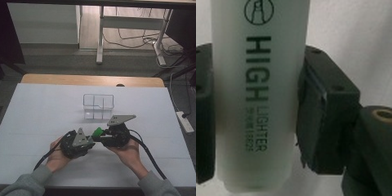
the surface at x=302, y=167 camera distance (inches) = 5.5
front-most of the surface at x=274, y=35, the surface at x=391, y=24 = surface at x=274, y=35
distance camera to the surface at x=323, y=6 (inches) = 7.2
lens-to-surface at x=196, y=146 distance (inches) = 2.9
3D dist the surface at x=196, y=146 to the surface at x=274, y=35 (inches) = 1.4
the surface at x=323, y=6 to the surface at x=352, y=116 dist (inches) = 4.6
